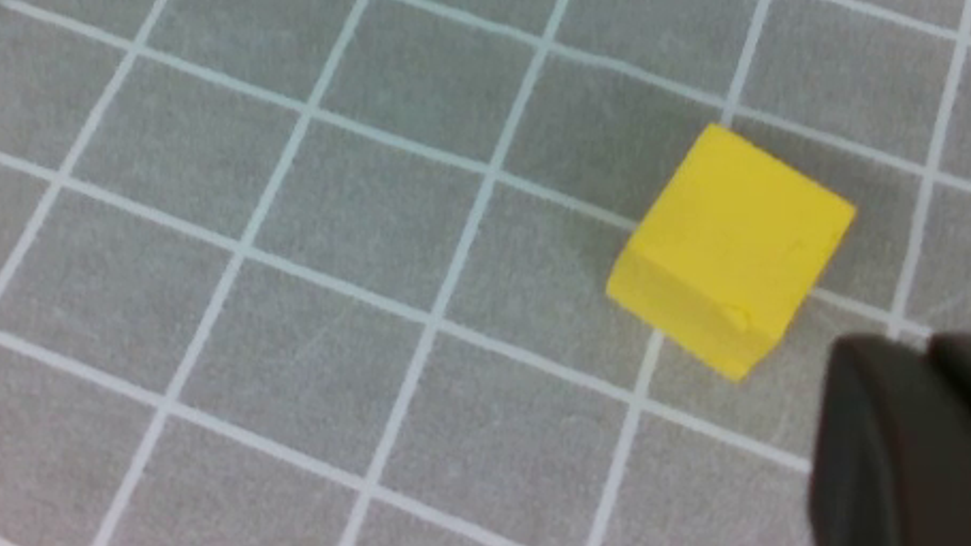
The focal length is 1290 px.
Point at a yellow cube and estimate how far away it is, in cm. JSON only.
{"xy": [739, 235], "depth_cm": 26.5}
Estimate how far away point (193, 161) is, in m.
0.311
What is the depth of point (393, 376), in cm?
28.7
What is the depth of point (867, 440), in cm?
10.2
